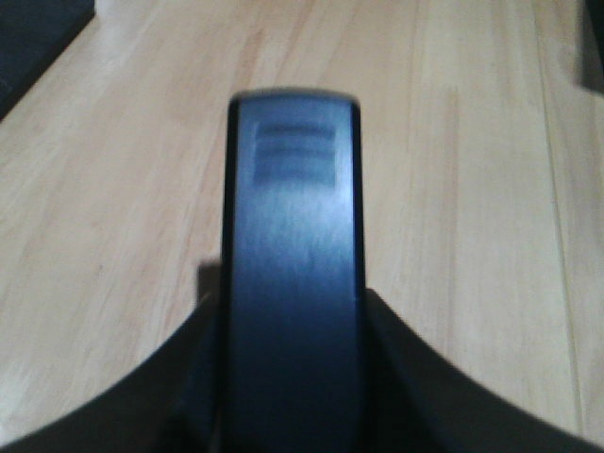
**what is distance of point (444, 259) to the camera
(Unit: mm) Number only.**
186

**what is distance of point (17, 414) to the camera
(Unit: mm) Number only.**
144

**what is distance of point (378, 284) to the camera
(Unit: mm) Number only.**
176

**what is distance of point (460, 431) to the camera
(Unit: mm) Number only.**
62

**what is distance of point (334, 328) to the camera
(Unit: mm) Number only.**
95

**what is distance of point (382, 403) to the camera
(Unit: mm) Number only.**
94

